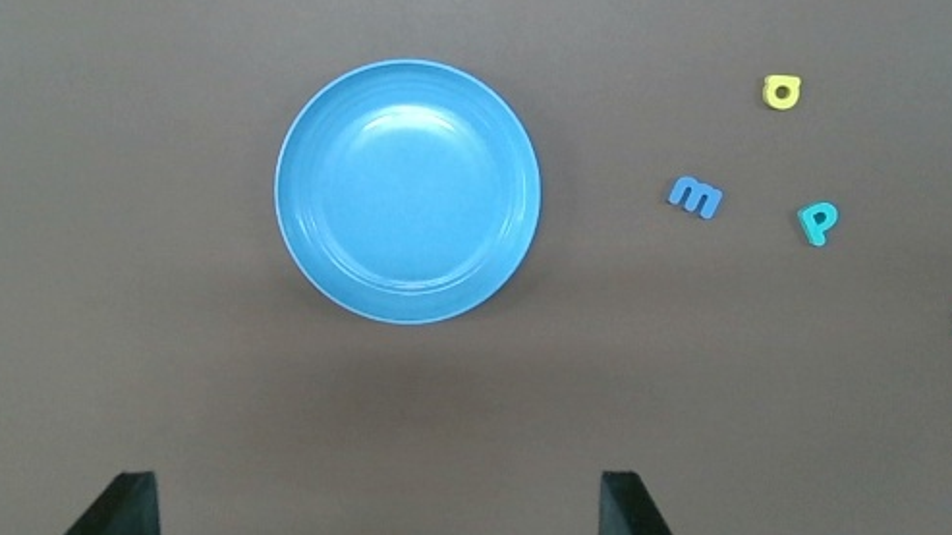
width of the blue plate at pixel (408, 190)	8 inches
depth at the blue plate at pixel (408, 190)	23 inches
